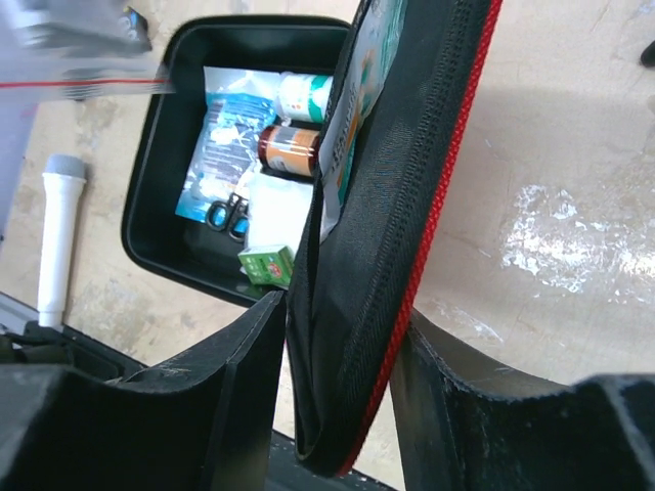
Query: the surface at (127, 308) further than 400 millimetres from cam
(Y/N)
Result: Y
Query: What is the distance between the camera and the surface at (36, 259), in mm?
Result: 591 millimetres
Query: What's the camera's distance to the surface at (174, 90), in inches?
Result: 16.4 inches
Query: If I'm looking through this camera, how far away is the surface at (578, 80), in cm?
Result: 33.5 centimetres
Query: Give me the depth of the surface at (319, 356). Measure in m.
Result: 0.123 metres
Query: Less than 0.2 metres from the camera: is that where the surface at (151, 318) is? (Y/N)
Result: N
